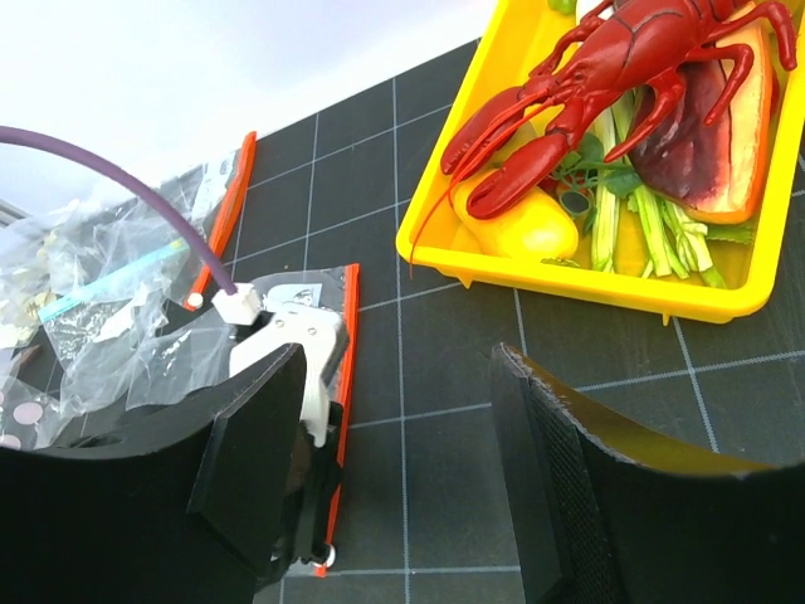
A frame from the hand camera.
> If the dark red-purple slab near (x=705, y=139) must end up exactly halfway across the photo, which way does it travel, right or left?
left
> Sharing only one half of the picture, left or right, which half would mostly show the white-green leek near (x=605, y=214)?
right
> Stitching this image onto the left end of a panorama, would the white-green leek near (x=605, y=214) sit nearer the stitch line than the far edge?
yes
